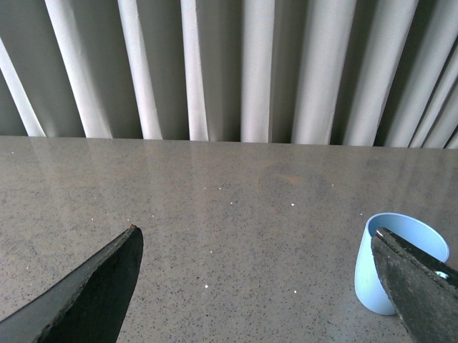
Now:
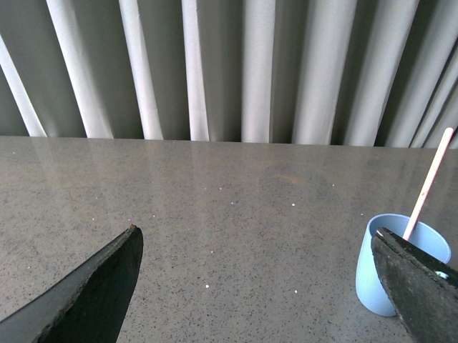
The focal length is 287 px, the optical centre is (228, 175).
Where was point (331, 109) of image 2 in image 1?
[331, 109]
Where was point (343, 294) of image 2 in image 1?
[343, 293]
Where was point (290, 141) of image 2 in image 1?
[290, 141]
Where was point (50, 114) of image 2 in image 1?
[49, 114]
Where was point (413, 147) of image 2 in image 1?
[412, 147]
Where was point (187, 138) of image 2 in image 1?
[187, 138]
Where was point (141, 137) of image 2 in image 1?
[140, 137]
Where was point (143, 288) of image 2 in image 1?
[142, 288]
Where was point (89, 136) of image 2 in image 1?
[88, 136]
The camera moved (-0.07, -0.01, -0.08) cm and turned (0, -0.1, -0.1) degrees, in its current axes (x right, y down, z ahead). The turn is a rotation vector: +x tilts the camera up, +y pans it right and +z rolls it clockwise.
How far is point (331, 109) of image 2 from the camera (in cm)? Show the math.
In image 1: (331, 109)
Lens distortion: small
Corrected for the turn = (331, 109) rotated by (0, 0.1, 0.1) degrees = (332, 109)
Shift in x = 332 - 331 = 1 px, too small to triangulate
Estimated depth ≈ 66.1 cm
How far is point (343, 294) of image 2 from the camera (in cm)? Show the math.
In image 1: (343, 293)
Lens distortion: small
Corrected for the turn = (343, 293) rotated by (0, 0.1, 0.1) degrees = (343, 293)
Shift in y = 293 - 294 = -1 px, too small to triangulate
Estimated depth ≈ 35.8 cm
